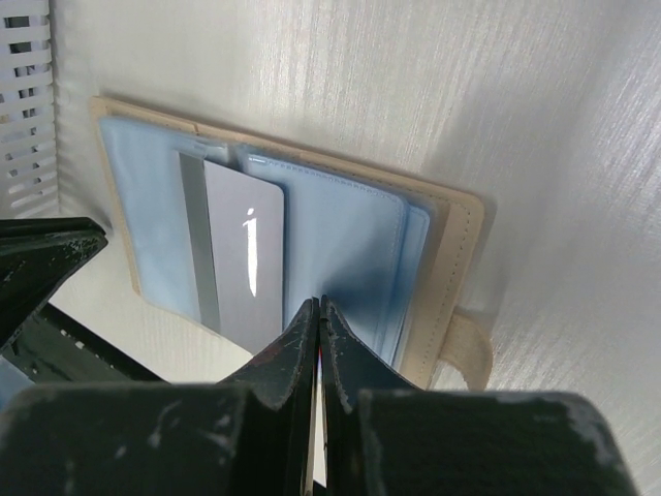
the point at (154, 190) observed depth ... 16.3 centimeters
est. distance the point at (282, 237) to the point at (468, 48) ... 7.9 centimeters
depth to the point at (576, 24) ... 8.3 centimeters
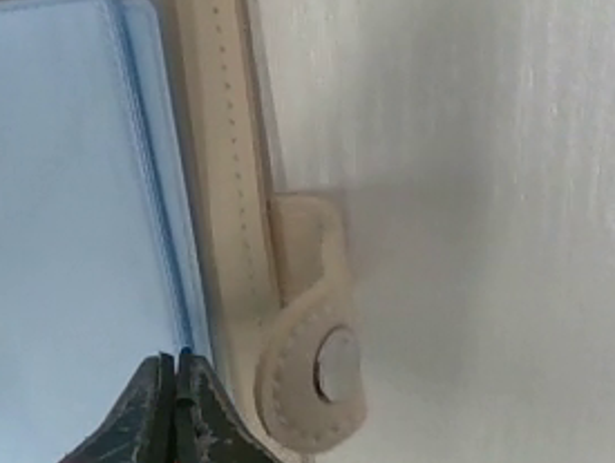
the point at (209, 77) observed depth ... 14.2 centimeters
est. distance the point at (209, 77) to the point at (309, 405) ... 5.5 centimeters
depth to the point at (164, 3) ... 14.0 centimeters
